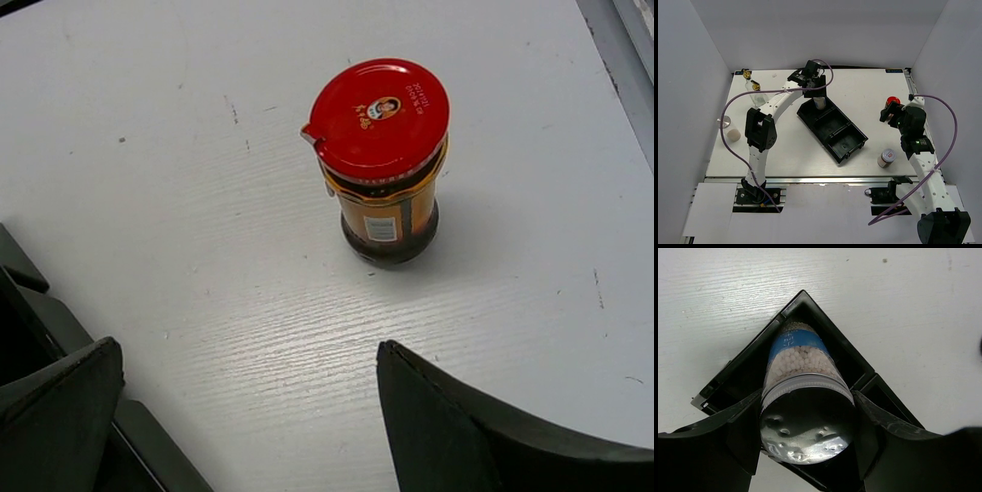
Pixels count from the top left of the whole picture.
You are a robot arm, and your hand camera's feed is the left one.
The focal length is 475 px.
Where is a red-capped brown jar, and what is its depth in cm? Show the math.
Location: (380, 145)
Edges: (315, 155), (443, 161)
Size in the image = sqrt((443 - 315)**2 + (161 - 155)**2) = 128 px
Physical size ~ 6.4 cm
Distance from the camera = focal length * physical size / size in the image = 475 * 6.4 / 128 = 23.8 cm
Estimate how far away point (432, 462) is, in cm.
10.0
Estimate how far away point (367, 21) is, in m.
0.401
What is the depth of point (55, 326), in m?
0.335
